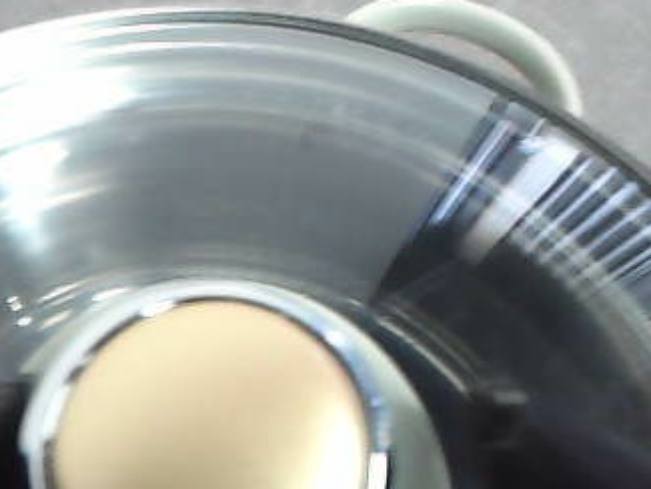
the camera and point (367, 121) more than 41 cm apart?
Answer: No.
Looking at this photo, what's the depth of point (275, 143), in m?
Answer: About 0.207 m.
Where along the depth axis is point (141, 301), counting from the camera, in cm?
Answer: Point (141, 301) sits about 12.1 cm away.
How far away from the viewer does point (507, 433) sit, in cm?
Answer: 11.5 cm, roughly.
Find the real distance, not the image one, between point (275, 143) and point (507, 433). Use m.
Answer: Looks like 0.108 m.
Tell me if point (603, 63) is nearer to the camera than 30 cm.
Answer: No.
